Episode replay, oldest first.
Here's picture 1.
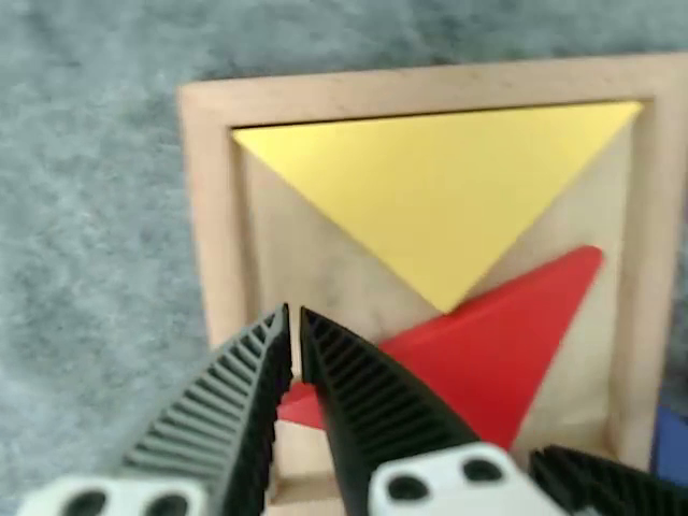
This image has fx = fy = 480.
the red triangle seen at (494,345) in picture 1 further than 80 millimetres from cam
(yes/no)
Yes.

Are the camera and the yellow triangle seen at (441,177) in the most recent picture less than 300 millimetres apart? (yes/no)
Yes.

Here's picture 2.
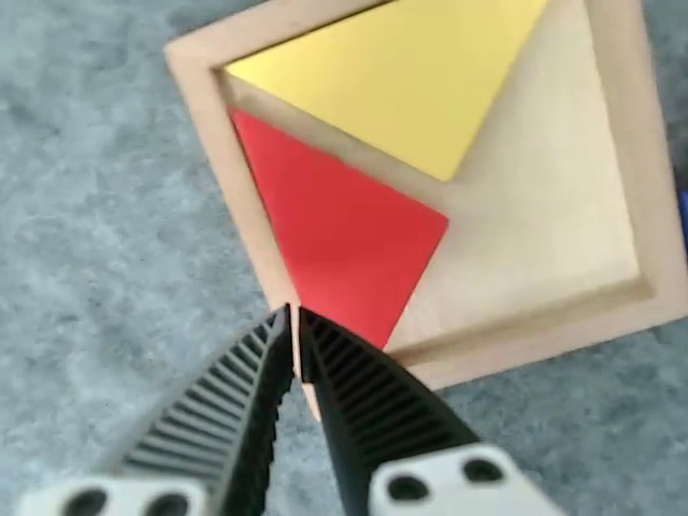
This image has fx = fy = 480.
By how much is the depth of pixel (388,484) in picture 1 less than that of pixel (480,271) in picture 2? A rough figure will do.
82 millimetres.

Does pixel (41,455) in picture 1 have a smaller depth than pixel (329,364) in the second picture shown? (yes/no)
No.

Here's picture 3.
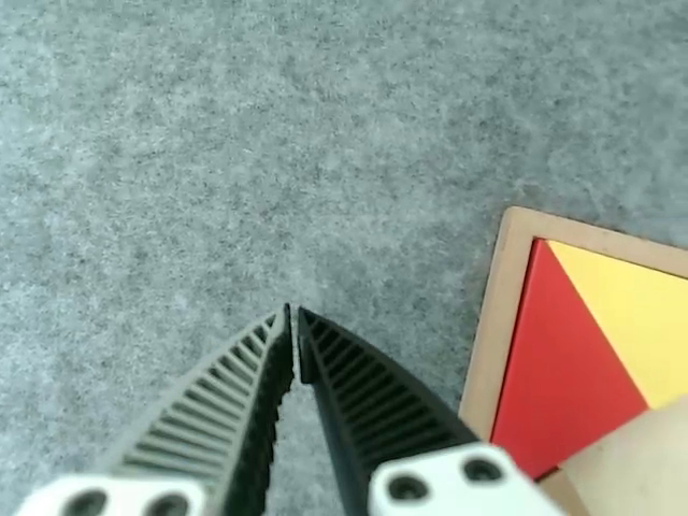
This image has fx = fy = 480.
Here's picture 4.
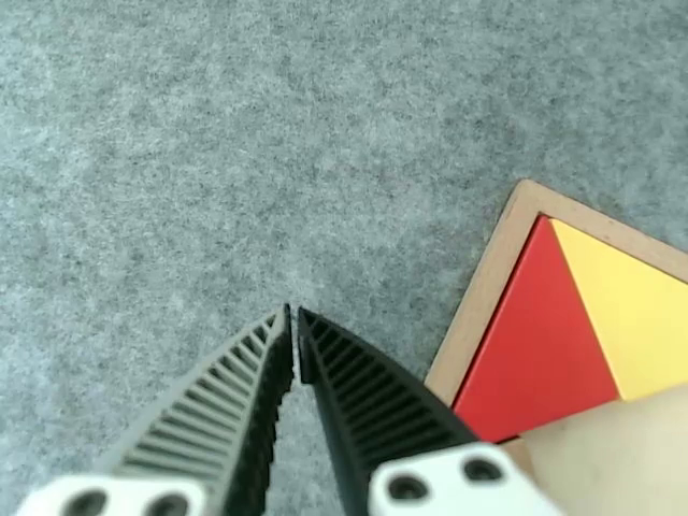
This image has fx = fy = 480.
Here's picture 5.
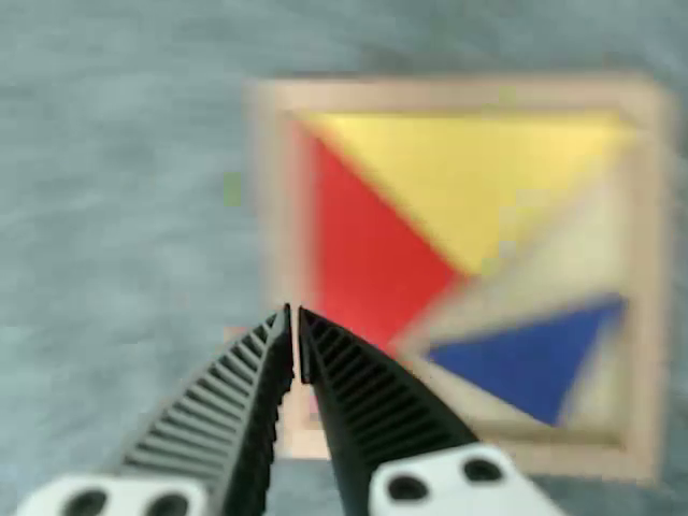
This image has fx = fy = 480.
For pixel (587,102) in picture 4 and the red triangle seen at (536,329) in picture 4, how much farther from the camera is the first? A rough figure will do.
Approx. 28 millimetres.

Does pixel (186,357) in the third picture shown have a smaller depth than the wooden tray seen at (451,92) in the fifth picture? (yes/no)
No.

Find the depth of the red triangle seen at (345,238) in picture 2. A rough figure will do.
Approx. 141 millimetres.

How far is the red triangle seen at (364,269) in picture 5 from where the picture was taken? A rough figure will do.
Approx. 155 millimetres.

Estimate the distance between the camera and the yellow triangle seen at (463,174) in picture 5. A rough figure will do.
Approx. 151 millimetres.

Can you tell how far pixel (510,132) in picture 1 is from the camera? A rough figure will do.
Approx. 117 millimetres.

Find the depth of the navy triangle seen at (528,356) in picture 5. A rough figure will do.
Approx. 163 millimetres.

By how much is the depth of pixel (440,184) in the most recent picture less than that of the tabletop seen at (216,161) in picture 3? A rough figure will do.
38 millimetres.

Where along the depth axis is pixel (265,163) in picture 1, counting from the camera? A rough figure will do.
Approx. 118 millimetres.

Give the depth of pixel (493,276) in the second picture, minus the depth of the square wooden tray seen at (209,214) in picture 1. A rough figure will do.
34 millimetres.

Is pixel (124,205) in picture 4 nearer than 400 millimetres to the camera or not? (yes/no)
Yes.

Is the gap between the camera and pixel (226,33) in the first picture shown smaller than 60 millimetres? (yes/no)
No.

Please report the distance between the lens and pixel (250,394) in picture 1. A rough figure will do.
Approx. 91 millimetres.

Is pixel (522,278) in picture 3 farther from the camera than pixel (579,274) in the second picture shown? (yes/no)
Yes.

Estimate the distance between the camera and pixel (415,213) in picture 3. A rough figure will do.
Approx. 188 millimetres.

